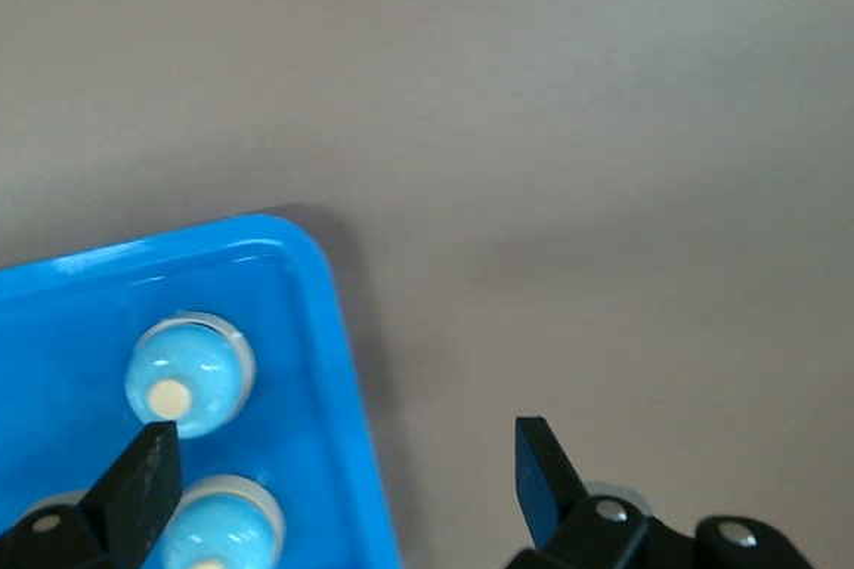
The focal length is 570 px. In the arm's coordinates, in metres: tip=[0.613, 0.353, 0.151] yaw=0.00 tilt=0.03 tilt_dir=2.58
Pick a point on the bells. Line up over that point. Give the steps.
Bells: pixel (185, 374)
Spot straight below the gripper: (370, 301)
Gap right in the picture ≈ -0.090 m
Gap up in the picture ≈ -0.026 m
Picture right, in the arm's axes = (cos(yaw), sin(yaw)) = (cos(0.00), sin(0.00)) = (1.000, 0.000)
Picture up, in the arm's axes = (-sin(yaw), cos(yaw)) = (0.000, 1.000)
Move = gap right × picture right + gap up × picture up = -0.090 × (1.000, 0.000) + (-0.026) × (0.000, 1.000) = (-0.090, -0.026) m
Goal = tip + move = (0.613, 0.353) + (-0.090, -0.026) = (0.523, 0.327) m
Length of the move = √((-0.090)² + (-0.026)²) = 0.094 m
Lined up before the move (within 0.02 m)? 0.094 ≥ 0.02, so no
